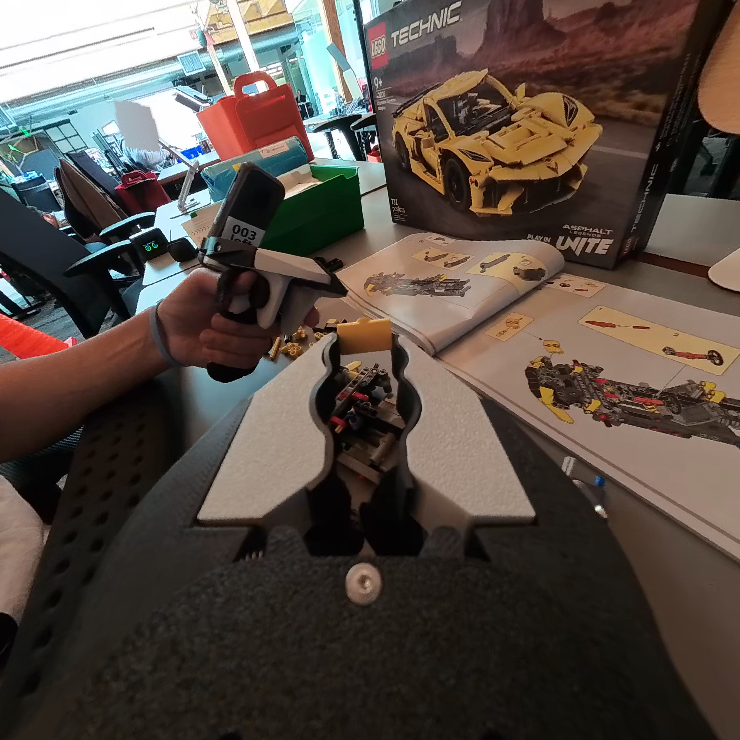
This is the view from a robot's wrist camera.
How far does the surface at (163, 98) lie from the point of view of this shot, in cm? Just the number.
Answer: 403.2
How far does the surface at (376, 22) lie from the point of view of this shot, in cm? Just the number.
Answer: 40.4
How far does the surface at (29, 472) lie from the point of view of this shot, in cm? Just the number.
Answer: 35.3
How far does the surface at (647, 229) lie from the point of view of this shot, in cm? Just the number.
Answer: 33.0
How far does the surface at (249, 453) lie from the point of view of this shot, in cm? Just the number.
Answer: 7.7
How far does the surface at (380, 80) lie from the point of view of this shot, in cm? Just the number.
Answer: 44.6
